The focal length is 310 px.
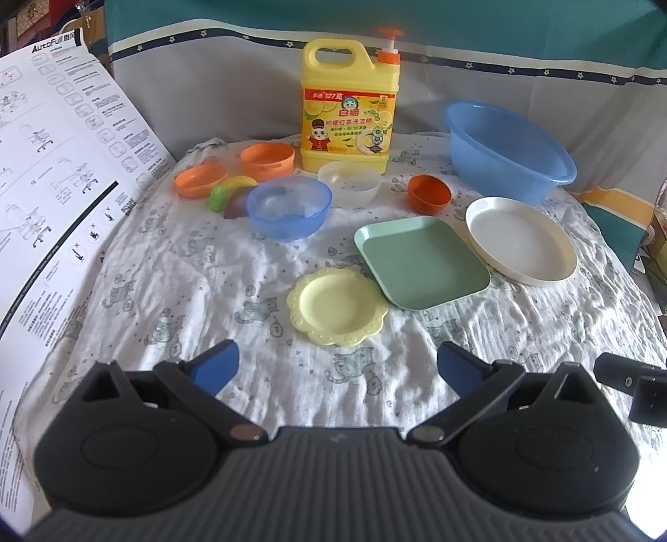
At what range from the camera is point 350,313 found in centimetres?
30.7

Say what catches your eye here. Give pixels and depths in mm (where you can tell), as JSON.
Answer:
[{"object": "clear bowl", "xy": [350, 183]}, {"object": "small blue bowl", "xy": [289, 207], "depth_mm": 425}, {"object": "orange cup-bowl", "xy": [429, 193], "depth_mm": 452}, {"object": "cat-print cloth", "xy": [208, 292], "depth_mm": 322}, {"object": "big blue basin", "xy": [507, 149], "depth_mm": 575}, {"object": "yellow detergent jug", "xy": [350, 110], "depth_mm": 434}]

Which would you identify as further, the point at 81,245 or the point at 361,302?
the point at 81,245

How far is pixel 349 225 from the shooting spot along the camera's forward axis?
409 mm

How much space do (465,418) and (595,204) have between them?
76.8cm

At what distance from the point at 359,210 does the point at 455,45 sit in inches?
15.85

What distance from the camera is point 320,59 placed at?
52.3cm

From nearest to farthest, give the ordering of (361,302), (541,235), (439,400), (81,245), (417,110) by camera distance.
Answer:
(439,400), (361,302), (81,245), (541,235), (417,110)

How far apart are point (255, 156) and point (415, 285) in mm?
361

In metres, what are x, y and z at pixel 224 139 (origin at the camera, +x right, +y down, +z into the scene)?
(-0.250, -0.283, 0.615)

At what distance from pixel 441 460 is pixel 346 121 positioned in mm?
476

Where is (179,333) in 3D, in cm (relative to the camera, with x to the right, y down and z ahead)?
(-15.8, 6.6, 27.8)

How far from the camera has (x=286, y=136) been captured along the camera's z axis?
616 millimetres

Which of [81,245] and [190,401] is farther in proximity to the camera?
[81,245]

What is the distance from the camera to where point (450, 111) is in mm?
501

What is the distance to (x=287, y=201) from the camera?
0.421m

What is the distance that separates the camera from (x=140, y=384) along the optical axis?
3.10 inches

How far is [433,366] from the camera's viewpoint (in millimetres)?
263
